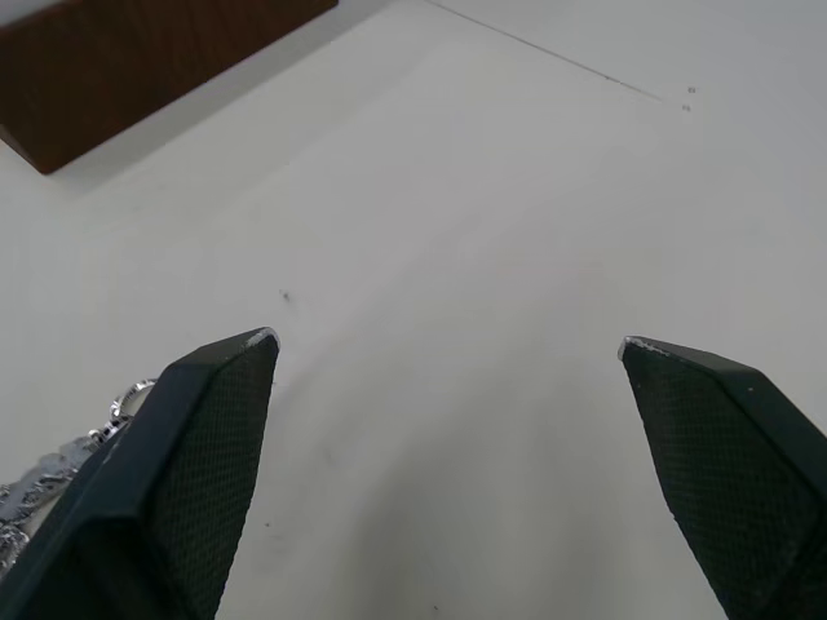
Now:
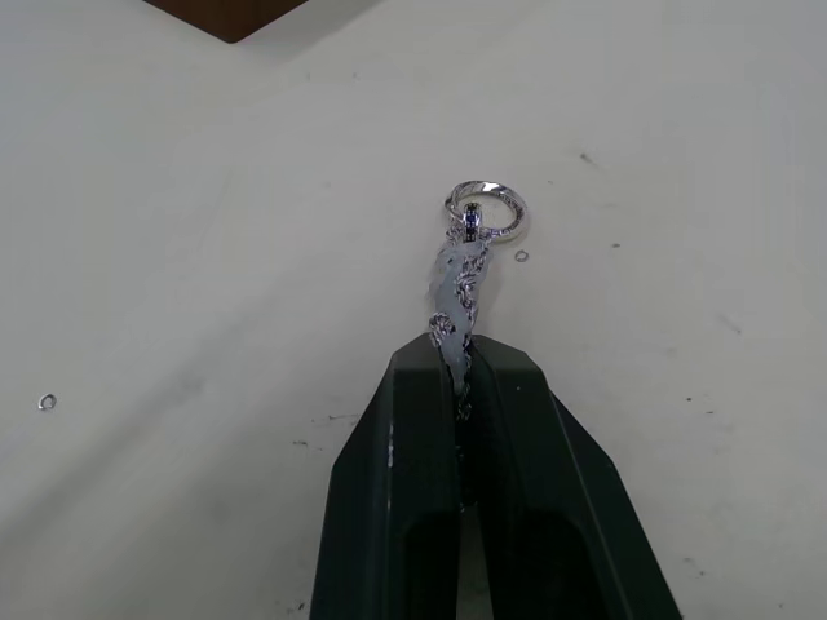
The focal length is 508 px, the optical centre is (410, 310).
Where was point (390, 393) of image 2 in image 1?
on the gripper
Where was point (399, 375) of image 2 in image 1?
on the gripper
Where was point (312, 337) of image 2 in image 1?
out of view
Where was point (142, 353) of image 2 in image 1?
out of view
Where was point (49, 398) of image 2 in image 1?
out of view
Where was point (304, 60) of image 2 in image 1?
[74, 225]
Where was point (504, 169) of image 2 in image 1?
[186, 337]
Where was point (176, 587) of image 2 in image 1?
out of view
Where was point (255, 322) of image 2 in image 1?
out of view
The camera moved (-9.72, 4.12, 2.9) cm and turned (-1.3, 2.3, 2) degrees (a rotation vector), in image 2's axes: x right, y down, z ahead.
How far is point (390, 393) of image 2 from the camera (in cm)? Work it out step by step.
Match in image 1: it moves with the camera, so can't triangulate
Estimated depth ≈ 7.4 cm
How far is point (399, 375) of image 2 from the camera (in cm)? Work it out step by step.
Match in image 1: it moves with the camera, so can't triangulate
Estimated depth ≈ 7.8 cm
